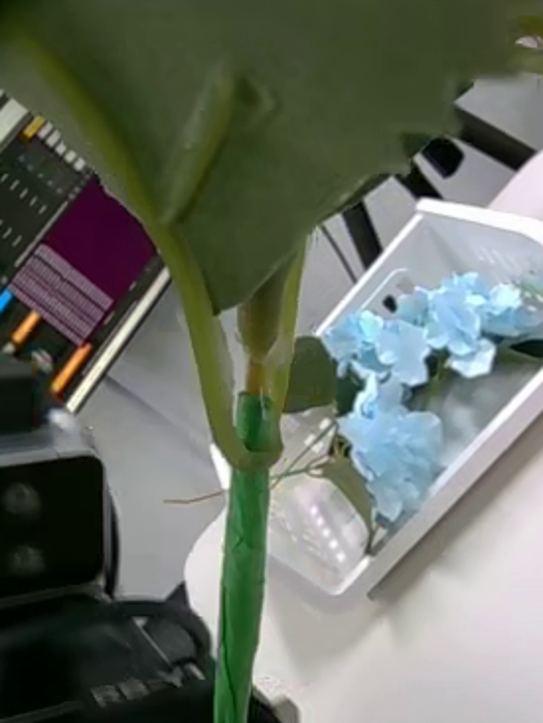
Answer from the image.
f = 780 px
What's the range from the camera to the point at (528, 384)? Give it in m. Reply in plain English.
From the lens, the point at (528, 384) is about 0.661 m away.

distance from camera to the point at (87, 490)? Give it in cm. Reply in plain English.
The z-distance from the camera to the point at (87, 490) is 18.5 cm.

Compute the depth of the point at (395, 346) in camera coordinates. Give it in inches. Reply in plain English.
In camera coordinates, the point at (395, 346) has a depth of 29.0 in.

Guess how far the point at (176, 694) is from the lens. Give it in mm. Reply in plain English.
In this image, the depth of the point at (176, 694) is roughly 186 mm.

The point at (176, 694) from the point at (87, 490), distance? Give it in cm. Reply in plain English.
The actual distance between the point at (176, 694) and the point at (87, 490) is close to 5.6 cm.

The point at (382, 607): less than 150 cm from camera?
Yes.

